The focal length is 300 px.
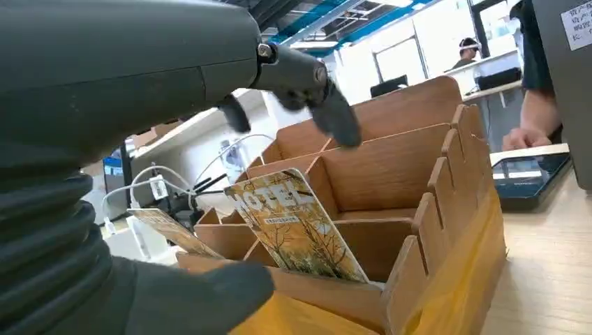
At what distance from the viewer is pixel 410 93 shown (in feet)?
0.778

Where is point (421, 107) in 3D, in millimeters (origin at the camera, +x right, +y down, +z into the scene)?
(95, -49, 236)

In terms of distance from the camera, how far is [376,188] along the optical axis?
232mm

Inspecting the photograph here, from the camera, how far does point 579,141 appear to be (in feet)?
0.843

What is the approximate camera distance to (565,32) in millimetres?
236

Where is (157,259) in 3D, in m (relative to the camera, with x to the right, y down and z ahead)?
(-0.196, 0.123, 0.405)

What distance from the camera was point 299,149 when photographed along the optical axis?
13.11 inches

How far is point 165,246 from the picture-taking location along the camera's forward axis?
16.52 inches

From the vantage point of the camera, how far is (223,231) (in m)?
0.238

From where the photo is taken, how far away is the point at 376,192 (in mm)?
233

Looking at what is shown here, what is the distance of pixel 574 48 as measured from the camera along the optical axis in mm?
237

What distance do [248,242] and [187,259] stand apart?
5.3 cm

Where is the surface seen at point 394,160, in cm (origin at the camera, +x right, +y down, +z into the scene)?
(6.7, -0.7, 21.6)
